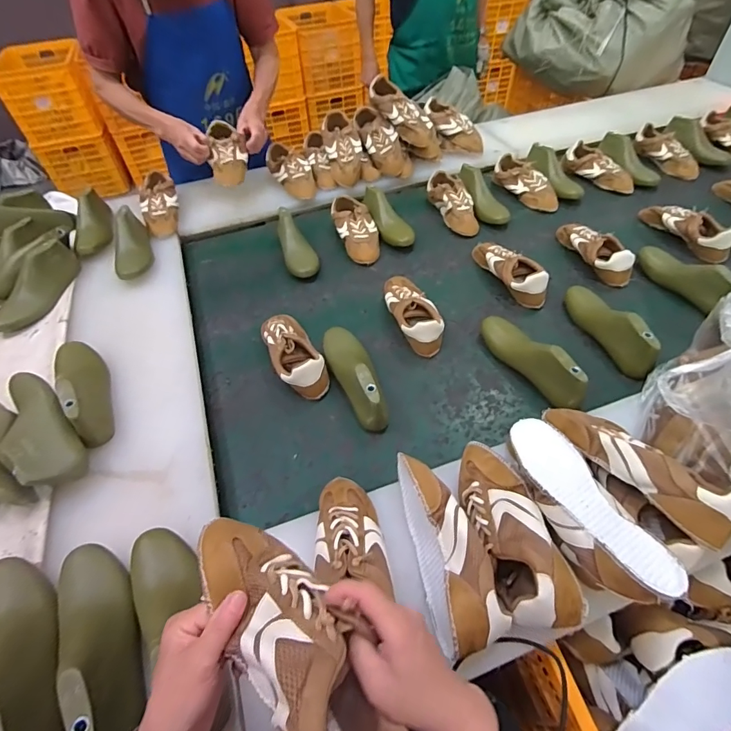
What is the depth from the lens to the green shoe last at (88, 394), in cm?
70.9
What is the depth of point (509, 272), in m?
0.914
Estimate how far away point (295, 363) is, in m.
0.777
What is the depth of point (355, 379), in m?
0.725
